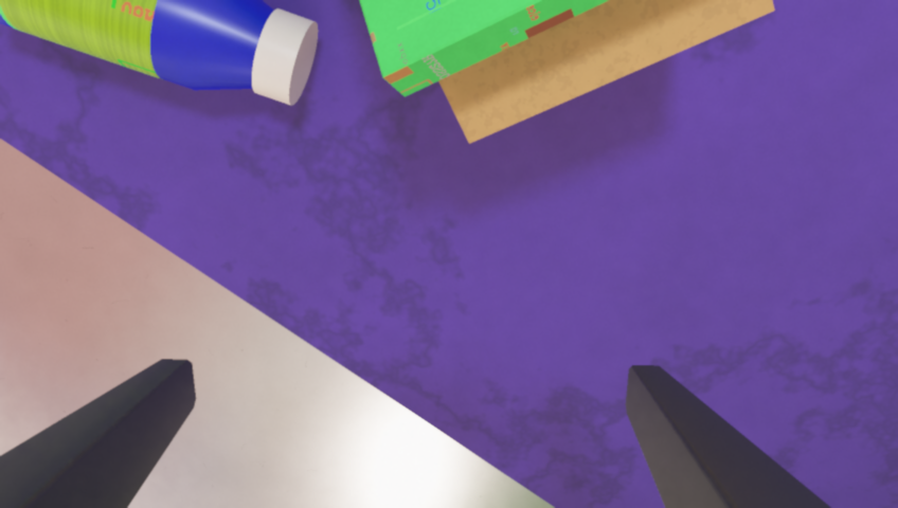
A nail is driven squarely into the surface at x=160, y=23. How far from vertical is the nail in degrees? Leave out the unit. 10
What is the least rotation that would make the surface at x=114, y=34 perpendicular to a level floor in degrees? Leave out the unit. 77
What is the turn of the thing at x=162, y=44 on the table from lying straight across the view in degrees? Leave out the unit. 19
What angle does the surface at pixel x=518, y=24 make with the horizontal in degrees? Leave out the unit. 50
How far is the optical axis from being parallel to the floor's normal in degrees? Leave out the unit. 30
